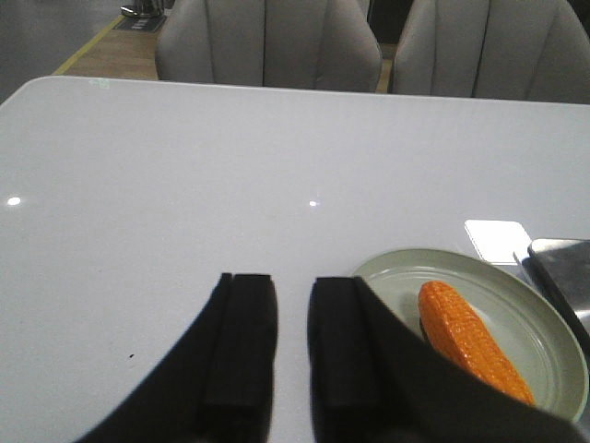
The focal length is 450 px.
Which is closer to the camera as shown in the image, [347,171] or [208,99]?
[347,171]

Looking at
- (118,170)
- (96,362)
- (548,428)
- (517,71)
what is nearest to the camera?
(548,428)

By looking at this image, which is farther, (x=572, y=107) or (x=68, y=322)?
(x=572, y=107)

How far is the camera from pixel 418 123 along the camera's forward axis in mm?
748

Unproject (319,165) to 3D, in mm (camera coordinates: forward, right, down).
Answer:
(615, 32, -48)

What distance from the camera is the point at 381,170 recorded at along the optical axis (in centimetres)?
61.9

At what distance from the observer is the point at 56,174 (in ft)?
1.811

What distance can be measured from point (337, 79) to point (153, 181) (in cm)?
60.8

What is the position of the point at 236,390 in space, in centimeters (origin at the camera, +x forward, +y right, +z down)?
(7.3, -0.9, 3.0)

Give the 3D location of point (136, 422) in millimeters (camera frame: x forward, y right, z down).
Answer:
(63, -22, 31)

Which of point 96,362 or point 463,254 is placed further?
point 463,254

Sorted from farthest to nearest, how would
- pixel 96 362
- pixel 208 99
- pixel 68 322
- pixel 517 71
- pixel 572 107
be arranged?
pixel 517 71
pixel 572 107
pixel 208 99
pixel 68 322
pixel 96 362

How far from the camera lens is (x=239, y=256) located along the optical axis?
1.513 ft

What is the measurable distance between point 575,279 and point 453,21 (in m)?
0.827

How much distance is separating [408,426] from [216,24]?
41.19 inches

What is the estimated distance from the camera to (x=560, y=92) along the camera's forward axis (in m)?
1.057

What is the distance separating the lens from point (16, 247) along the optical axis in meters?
0.448

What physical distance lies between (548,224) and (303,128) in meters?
0.359

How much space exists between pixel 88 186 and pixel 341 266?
1.026 feet

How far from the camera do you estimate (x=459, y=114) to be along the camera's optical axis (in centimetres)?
78.4

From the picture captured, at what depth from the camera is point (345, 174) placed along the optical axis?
603mm

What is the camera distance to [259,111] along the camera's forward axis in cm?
73.8

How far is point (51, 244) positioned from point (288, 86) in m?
0.747
